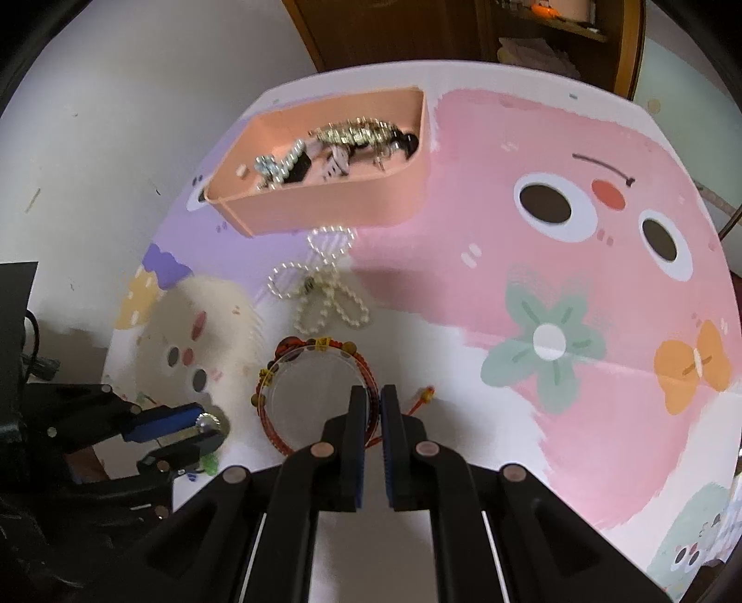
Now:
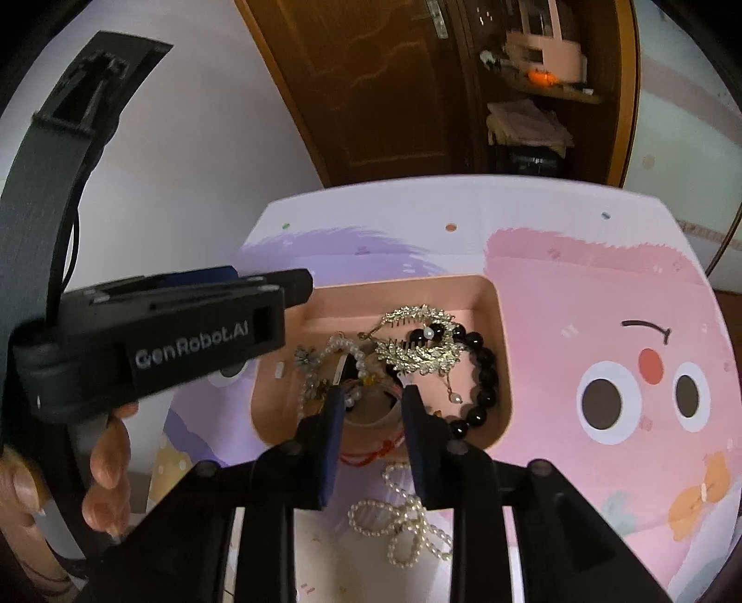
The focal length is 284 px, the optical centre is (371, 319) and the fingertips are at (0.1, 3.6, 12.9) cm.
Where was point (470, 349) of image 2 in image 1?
[405, 145]
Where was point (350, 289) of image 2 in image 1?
[307, 107]
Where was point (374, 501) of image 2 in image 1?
[293, 263]
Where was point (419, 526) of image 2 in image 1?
[330, 283]
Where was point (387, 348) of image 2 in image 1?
[326, 133]
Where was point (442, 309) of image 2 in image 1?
[385, 122]
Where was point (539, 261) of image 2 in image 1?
[490, 106]
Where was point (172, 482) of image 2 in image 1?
[138, 303]
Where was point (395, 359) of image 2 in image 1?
[329, 136]
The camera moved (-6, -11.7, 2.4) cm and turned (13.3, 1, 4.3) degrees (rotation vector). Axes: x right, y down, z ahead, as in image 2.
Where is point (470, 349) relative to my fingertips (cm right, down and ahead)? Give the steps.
In image 1: (405, 145)
Lens distortion: too large to triangulate
Estimated depth ≈ 20.4 cm
Right of the camera ≈ 7.5 cm
Down from the camera ≈ 2.2 cm
Offset = (right, down, depth) - fingertips = (7.5, 2.2, 20.4) - (0.1, 3.6, 12.9) = (7.4, -1.4, 7.5) cm
Would closing now pinch that exact spot? no
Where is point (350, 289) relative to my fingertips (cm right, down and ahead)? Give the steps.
In image 1: (307, 107)
Lens distortion: too large to triangulate
Estimated depth ≈ 22.2 cm
Right of the camera = (x - centre x) × depth / focal length = (350 - 371) × 22.2 / 284 = -1.6 cm
Down from the camera = (y - centre y) × depth / focal length = (289 - 319) × 22.2 / 284 = -2.3 cm
Offset = (right, down, depth) - fingertips = (-1.6, -2.3, 22.2) - (0.1, 3.6, 12.9) = (-1.7, -5.9, 9.3) cm
Would closing now pinch that exact spot? no
